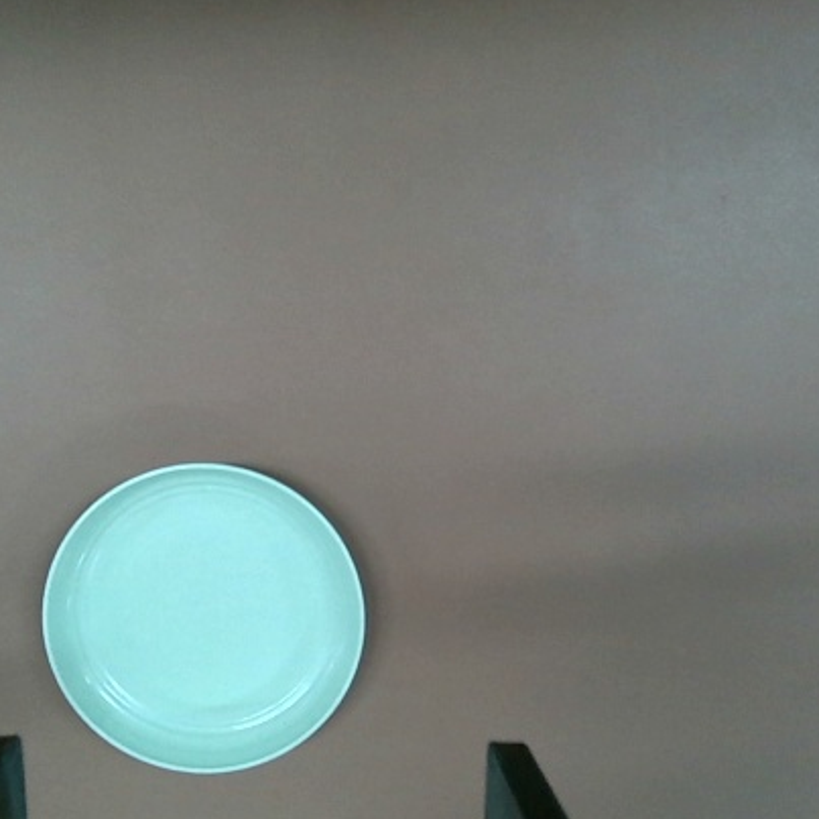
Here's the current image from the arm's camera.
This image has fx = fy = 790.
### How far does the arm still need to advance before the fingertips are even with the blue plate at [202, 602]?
33.5 cm.

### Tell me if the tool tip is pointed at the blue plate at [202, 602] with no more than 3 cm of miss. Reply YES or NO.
NO.

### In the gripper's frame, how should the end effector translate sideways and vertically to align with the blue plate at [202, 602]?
Left 5.8 cm; down 6.2 cm.

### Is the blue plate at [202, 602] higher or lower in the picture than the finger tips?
Higher.

